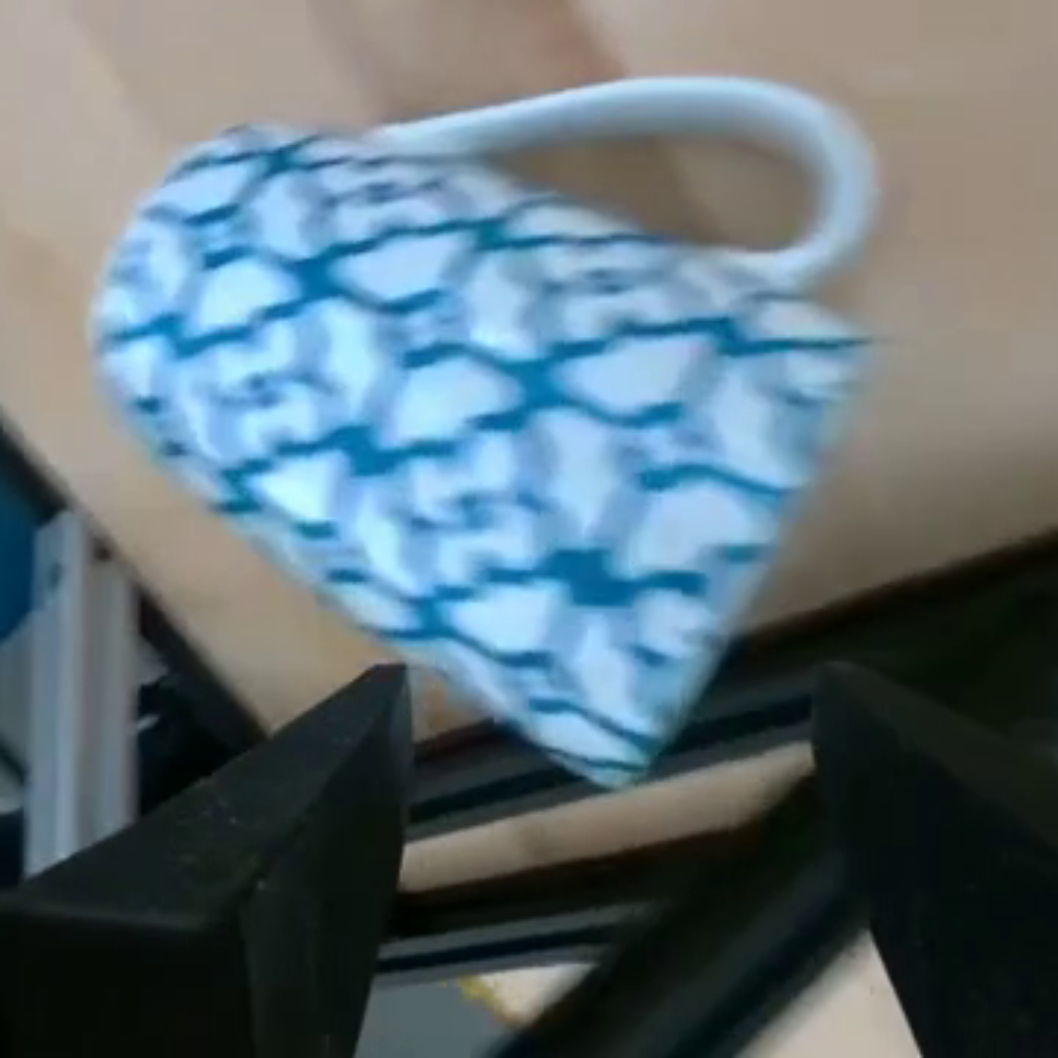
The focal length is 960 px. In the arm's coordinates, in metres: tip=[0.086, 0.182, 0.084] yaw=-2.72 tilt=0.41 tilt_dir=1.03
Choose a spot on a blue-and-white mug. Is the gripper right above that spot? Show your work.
Blue-and-white mug: at (480, 483)
Going straight down, the gripper lands at: (666, 596)
Offset right in the picture: about -0.027 m
Offset up in the picture: about 0.010 m
Picture right, in the arm's axes = (cos(yaw), sin(yaw)) = (cos(-2.72), sin(-2.72)) = (-0.912, -0.409)
Picture up, in the arm's axes = (-sin(yaw), cos(yaw)) = (0.409, -0.912)
Move = offset right * picture right + offset up * picture up = -0.027 * (-0.912, -0.409) + 0.010 * (0.409, -0.912) = (0.029, 0.002) m
Target = tip + move = (0.086, 0.182) + (0.029, 0.002) = (0.115, 0.184) m
Distance to move = sqrt(0.029^2 + 0.002^2) = 0.029 m
Lined up (within 0.02 m)? 0.029 >= 0.02, so no
